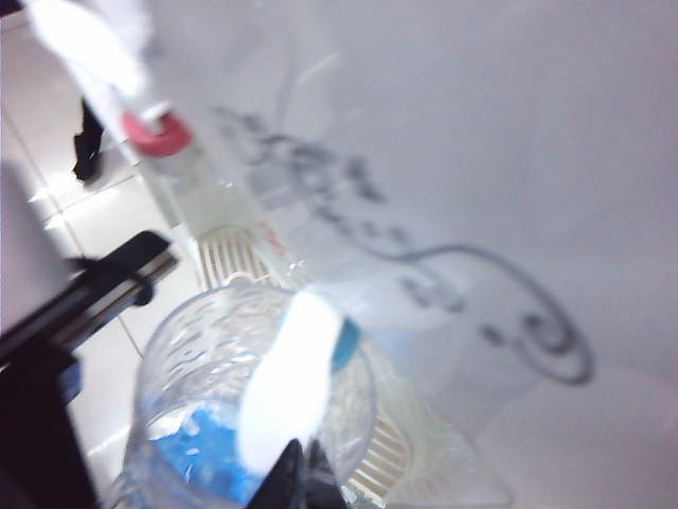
Out of the spot at pixel (x=422, y=358) and the spot at pixel (x=511, y=199), closest to the camera is the spot at pixel (x=511, y=199).
The spot at pixel (x=69, y=180) is at a depth of 111.5 centimetres.
Weighing the spot at pixel (x=315, y=141) against the spot at pixel (x=196, y=107) for camera distance, the nearer is the spot at pixel (x=315, y=141).
The distance from the camera to the spot at pixel (x=364, y=158) is 6.6 centimetres.
